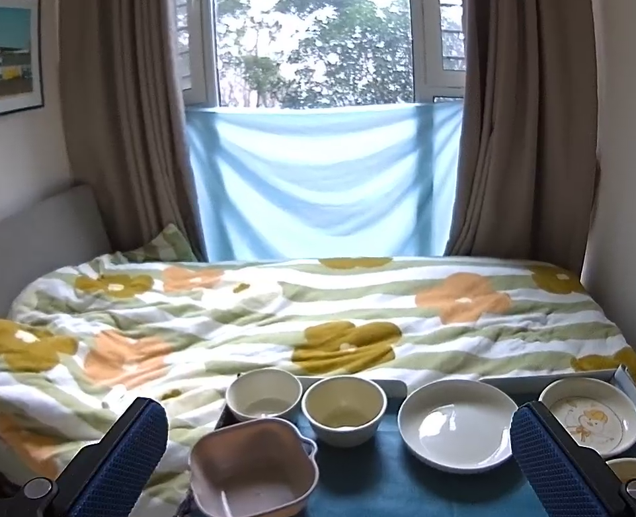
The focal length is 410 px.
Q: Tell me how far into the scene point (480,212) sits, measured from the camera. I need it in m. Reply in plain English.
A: The camera is separated from point (480,212) by 1.483m.
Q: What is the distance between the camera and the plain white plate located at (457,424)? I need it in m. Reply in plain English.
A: The estimated depth of the plain white plate located at (457,424) from the camera is 0.529m.
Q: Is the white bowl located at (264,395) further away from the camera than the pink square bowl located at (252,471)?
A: Yep.
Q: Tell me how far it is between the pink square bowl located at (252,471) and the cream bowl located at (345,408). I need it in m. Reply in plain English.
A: The actual distance between the pink square bowl located at (252,471) and the cream bowl located at (345,408) is close to 0.166m.
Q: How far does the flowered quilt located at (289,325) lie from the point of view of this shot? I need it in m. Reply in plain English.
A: The flowered quilt located at (289,325) has a depth from the camera of 1.161m.
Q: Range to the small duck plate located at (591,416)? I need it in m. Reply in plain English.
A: The range from the camera to the small duck plate located at (591,416) is 0.491m.
